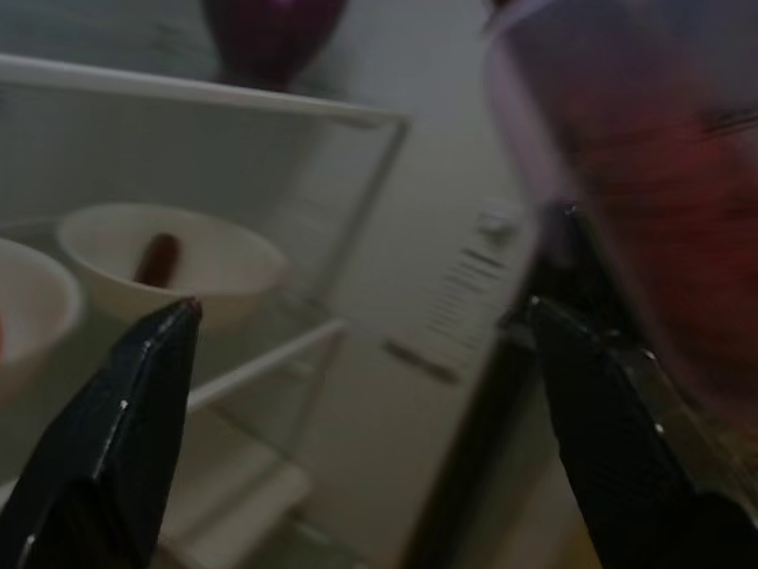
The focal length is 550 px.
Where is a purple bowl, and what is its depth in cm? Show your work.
Location: (272, 10)
Opposite edges: (204, 4), (324, 43)
Apparent span = sqrt((324 - 204)^2 + (43 - 4)^2) = 126 px
Actual span ≈ 8.8 cm
Distance from the camera = focal length * actual span / apparent span = 550 * 8.8 / 126 = 38.4 cm
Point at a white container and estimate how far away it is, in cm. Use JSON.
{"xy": [211, 264], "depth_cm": 45.2}
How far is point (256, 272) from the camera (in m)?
0.430
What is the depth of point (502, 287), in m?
0.406
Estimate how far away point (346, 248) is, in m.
0.461
